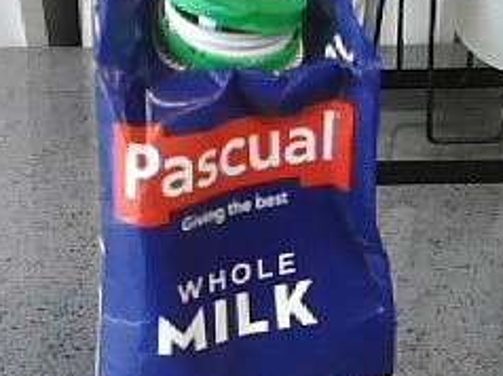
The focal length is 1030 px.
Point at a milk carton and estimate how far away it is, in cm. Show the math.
Position in the image: (246, 334)
Edge pixels: (103, 295), (390, 293)
Size in pixels = √((390 − 103)² + (295 − 293)²) = 287 px
Physical size ≈ 6.3 cm
Depth = focal length × physical size ÷ size in pixels = 1030 × 6.3 ÷ 287 = 22.6 cm
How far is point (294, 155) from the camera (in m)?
0.213
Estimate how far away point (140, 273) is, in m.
0.210
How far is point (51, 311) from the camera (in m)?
0.441
